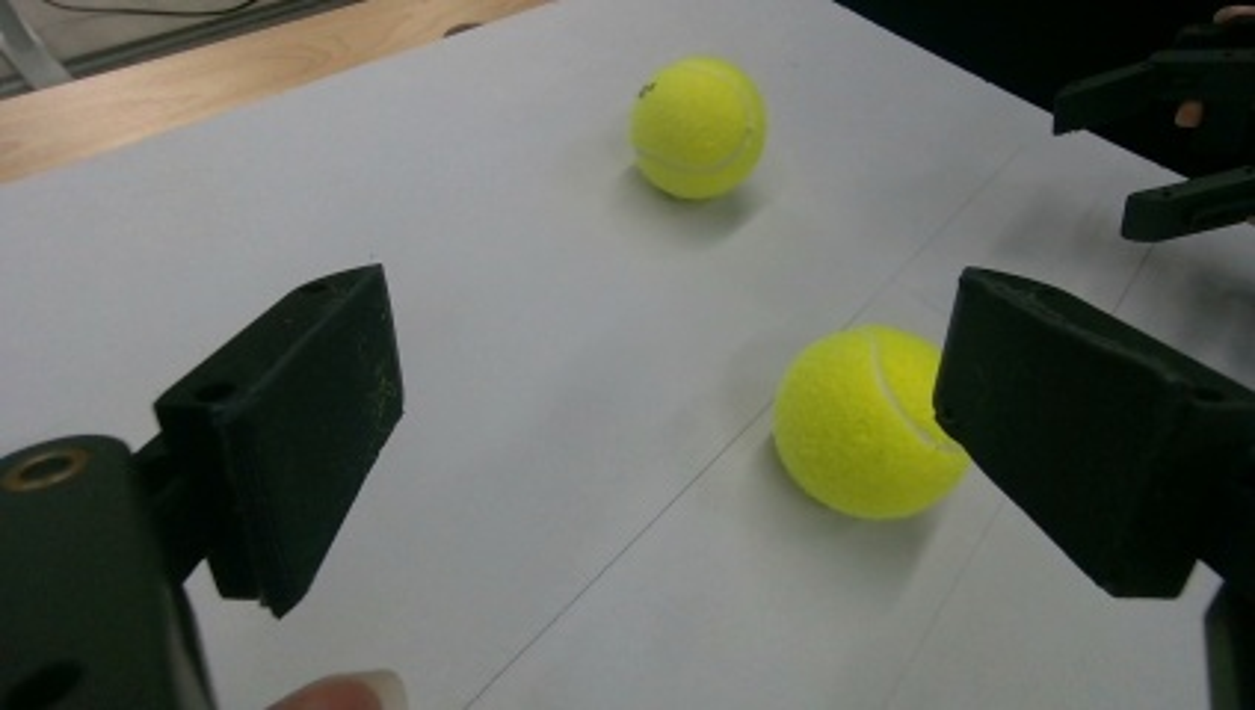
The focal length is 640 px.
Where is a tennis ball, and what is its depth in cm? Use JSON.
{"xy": [874, 460], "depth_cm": 19.6}
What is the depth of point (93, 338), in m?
0.237
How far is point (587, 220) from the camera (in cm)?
31.5
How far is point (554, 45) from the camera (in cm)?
40.9
